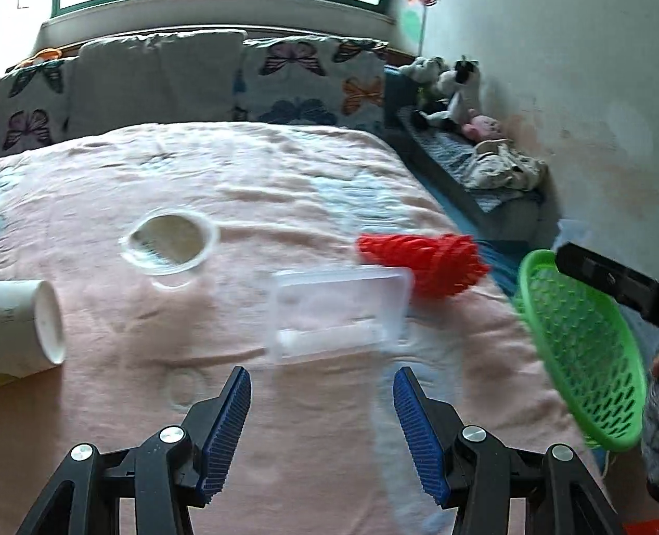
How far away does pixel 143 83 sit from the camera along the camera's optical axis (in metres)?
0.76

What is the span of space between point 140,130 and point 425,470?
1.654ft

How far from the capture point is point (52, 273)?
0.18 metres

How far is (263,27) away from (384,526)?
1.64m

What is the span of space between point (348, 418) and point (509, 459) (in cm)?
12.2

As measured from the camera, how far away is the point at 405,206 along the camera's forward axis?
352 mm

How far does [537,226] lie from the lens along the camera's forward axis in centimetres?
95.8

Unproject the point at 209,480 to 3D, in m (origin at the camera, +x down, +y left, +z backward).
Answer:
(0.051, 0.029, -0.061)

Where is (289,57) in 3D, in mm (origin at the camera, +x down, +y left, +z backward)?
(-705, 126, -898)

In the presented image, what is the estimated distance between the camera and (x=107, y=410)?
0.13m

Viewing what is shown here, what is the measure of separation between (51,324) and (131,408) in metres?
0.08

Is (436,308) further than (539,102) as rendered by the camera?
No

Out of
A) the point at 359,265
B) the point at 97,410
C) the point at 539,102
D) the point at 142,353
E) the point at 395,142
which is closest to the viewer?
the point at 97,410

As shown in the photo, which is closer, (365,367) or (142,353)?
(142,353)

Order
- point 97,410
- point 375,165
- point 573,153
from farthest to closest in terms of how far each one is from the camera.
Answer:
1. point 573,153
2. point 375,165
3. point 97,410

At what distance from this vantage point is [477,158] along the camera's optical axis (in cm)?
95.3

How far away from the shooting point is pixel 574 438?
0.576 ft

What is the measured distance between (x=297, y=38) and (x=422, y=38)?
81.5 cm

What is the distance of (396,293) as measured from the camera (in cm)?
20.1

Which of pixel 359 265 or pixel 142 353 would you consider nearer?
pixel 142 353

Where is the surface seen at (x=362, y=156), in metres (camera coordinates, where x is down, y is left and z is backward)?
(-0.157, -0.047, -0.432)

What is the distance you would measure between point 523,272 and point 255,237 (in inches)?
10.68

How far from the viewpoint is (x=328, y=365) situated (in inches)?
7.57
